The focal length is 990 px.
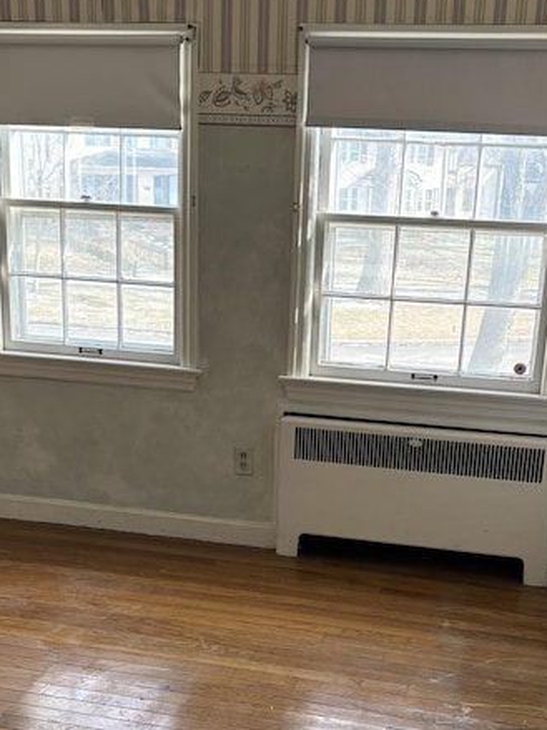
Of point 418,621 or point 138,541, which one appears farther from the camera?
point 138,541

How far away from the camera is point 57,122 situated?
430cm

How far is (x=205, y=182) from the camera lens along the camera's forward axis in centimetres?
424

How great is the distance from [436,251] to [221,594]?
1.63 metres

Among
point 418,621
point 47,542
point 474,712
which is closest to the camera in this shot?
point 474,712

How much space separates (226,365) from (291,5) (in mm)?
1443

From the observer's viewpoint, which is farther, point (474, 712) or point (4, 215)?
point (4, 215)

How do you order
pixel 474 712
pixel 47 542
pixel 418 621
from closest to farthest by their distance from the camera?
pixel 474 712, pixel 418 621, pixel 47 542

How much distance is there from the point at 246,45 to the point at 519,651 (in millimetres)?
2577

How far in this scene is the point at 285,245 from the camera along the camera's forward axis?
420 centimetres

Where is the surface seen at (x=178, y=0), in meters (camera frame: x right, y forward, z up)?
(-0.38, 4.16, 1.43)

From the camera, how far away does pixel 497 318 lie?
407cm

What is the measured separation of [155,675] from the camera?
320cm

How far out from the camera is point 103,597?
12.5 feet

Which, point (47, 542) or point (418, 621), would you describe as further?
point (47, 542)

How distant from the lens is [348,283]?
4192 millimetres

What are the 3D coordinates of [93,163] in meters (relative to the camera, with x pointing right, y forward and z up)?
(-0.77, 4.39, 0.85)

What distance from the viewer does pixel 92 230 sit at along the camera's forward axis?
14.5ft

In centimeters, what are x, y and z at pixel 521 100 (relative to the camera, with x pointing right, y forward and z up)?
(93, 385, 98)

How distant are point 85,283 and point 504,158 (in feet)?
6.11

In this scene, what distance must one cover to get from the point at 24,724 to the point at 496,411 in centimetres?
222

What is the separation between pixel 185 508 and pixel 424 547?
1.10 m

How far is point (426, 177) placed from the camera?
13.3ft
